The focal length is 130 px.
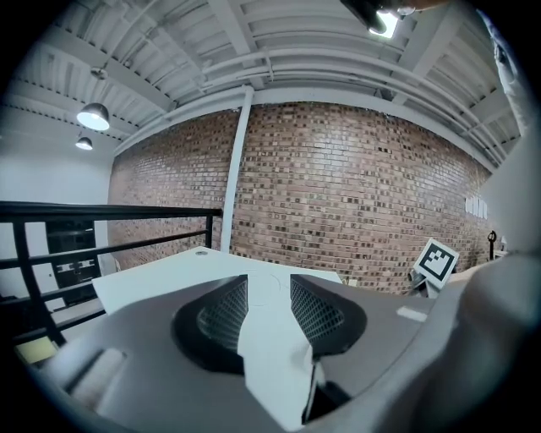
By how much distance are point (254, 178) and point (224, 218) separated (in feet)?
1.743

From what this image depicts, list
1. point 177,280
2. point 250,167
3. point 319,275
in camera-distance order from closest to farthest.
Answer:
1. point 177,280
2. point 319,275
3. point 250,167

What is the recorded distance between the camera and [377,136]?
104.3 cm

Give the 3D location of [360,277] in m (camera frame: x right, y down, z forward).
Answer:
(0.946, 0.679, 1.092)

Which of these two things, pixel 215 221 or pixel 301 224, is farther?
pixel 215 221

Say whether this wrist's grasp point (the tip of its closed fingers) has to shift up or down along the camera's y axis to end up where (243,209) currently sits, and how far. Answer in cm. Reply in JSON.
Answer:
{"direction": "up", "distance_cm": 9.5}

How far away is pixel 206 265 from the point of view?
517mm

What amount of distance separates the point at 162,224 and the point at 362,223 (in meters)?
2.707

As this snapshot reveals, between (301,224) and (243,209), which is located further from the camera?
(243,209)

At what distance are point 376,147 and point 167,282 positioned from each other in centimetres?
190.9

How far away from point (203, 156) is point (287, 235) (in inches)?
58.43

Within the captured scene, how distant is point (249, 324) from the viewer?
251mm

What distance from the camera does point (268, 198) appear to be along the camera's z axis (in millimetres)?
1321

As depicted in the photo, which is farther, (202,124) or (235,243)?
(202,124)

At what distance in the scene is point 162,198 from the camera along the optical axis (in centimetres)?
170.6

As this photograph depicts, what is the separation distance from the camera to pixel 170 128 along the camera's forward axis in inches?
67.79

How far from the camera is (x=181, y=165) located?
161.4 centimetres

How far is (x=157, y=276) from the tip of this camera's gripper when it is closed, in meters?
0.502

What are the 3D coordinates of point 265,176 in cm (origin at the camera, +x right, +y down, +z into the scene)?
(-5.5, -39.2, 133.0)

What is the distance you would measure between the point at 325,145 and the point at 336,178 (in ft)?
1.245

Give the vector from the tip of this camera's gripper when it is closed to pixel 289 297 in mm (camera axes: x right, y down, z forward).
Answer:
(55, 223, 262)

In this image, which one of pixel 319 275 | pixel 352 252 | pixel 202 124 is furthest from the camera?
pixel 202 124

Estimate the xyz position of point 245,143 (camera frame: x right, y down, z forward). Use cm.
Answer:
(-28.9, -82.3, 138.4)

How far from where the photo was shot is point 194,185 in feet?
5.067

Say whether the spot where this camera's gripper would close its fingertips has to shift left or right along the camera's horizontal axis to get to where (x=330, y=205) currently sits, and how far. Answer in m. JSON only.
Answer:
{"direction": "right", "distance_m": 0.579}

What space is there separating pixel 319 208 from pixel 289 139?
2.632 ft

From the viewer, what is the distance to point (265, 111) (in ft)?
4.369
